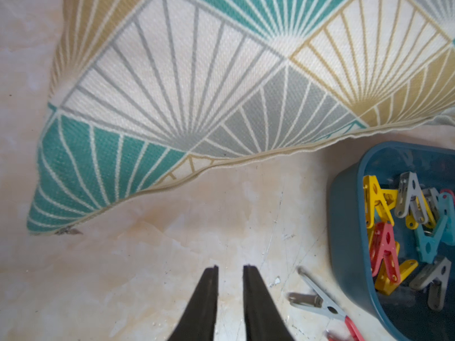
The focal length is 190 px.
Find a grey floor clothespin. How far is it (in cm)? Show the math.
Pixel: (409, 185)
Edges: (396, 201), (423, 196)
Size in pixels = √((423 − 396)² + (201 − 196)²) = 27 px
Actual size ≈ 3.0 cm
Depth = focal length × actual size / size in pixels = 190 × 3.0 / 27 = 21.1 cm
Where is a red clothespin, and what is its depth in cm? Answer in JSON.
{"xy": [382, 247], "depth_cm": 20.2}
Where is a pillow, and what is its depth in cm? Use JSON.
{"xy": [189, 85], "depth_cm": 10.2}
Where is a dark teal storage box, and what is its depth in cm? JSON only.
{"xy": [445, 168], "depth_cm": 21.8}
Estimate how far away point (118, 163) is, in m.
0.109
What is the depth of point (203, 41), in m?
0.098
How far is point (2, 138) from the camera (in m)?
0.206
